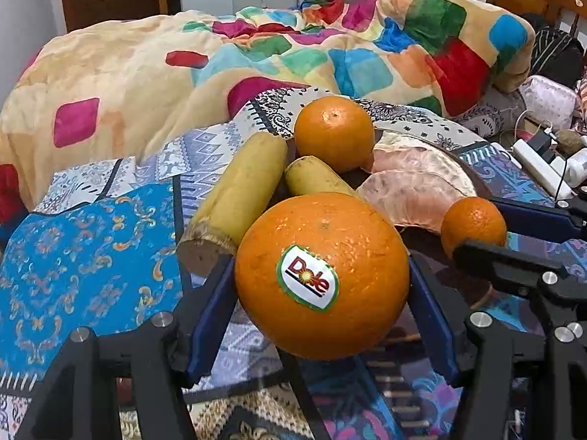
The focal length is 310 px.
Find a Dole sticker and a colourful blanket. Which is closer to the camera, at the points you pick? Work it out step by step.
Dole sticker: at (322, 275), depth: about 8.6 cm
Colourful blanket: at (272, 60), depth: about 53.2 cm
Depths: 8.6 < 53.2
Answer: Dole sticker
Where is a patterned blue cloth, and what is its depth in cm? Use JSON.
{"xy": [84, 258], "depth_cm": 17.3}
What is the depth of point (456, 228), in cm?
13.6
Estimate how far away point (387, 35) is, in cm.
69.1
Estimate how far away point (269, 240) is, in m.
0.10
